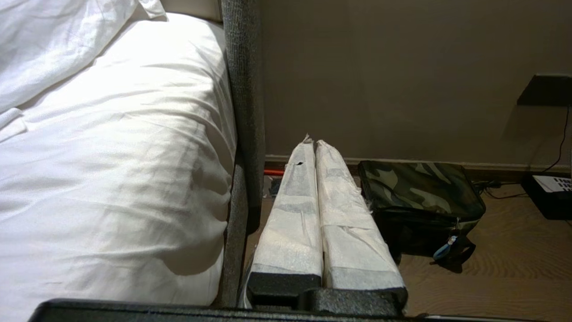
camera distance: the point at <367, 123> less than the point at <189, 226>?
No
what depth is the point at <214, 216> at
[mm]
433
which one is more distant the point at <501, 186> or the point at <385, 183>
point at <501, 186>
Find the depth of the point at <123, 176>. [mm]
259
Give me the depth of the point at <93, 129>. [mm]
292
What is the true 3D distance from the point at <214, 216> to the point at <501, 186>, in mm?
1062
